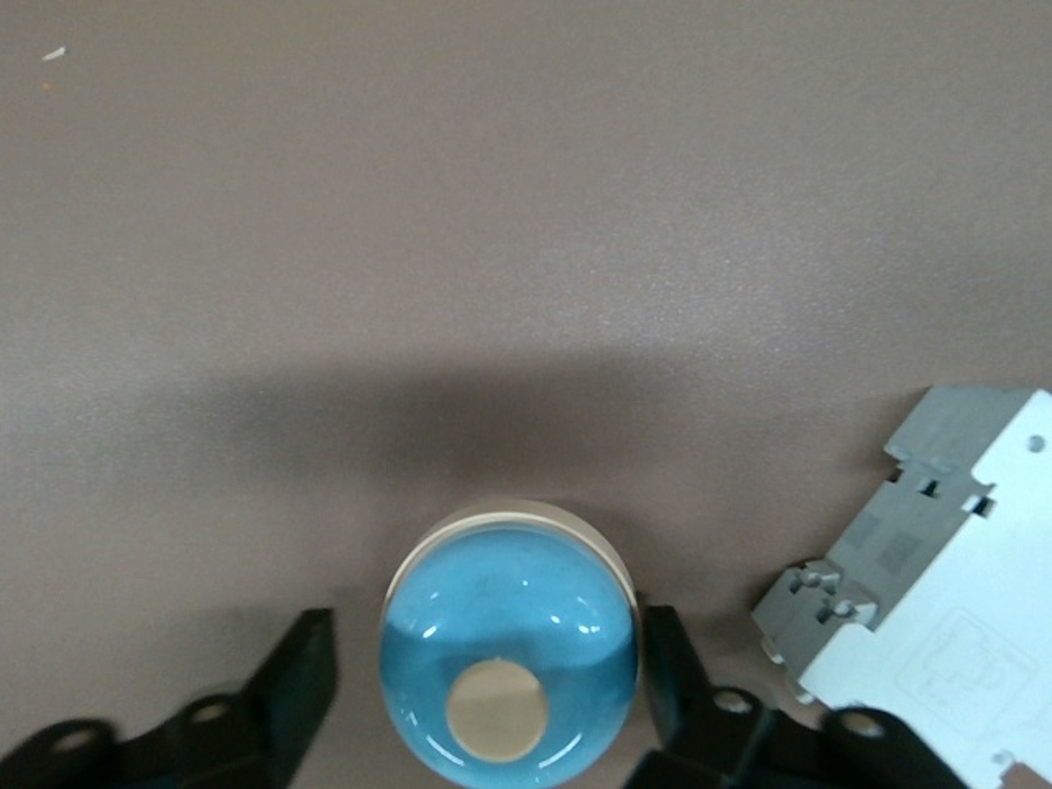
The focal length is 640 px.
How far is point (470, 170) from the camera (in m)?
0.156
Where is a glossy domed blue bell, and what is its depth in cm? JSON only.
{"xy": [508, 658], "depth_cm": 12.7}
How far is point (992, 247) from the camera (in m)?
0.148
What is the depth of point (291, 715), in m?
0.126
